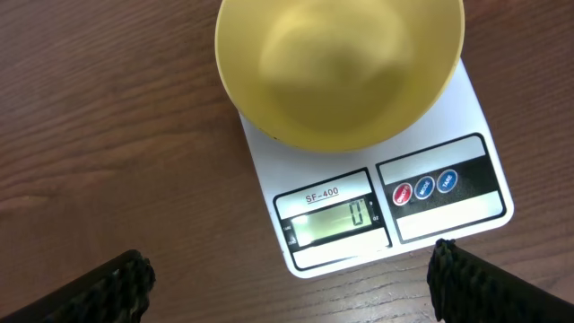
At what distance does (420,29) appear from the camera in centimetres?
16.1

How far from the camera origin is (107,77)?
0.859 feet

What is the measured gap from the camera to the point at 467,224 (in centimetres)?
18.6

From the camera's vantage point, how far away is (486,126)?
0.182m

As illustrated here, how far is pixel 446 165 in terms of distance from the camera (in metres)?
0.186

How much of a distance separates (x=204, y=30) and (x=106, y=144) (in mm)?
133

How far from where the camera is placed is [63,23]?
0.905 feet

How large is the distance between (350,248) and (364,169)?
0.055 metres

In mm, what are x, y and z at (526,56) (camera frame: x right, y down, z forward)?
(164, -73, 199)

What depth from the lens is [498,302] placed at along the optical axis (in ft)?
0.219

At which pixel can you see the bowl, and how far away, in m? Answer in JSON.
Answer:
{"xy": [341, 72], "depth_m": 0.183}

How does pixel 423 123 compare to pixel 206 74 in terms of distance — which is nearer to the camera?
pixel 423 123

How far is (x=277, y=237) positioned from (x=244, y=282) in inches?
2.04

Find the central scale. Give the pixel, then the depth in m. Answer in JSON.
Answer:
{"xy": [430, 215], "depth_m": 0.189}

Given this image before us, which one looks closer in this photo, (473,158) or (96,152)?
(473,158)

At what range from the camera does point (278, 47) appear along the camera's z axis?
187 millimetres

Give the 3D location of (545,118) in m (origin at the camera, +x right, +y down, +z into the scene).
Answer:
(0.173, -0.029, 0.195)

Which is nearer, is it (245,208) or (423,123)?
(423,123)

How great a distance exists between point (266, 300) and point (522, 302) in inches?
7.44
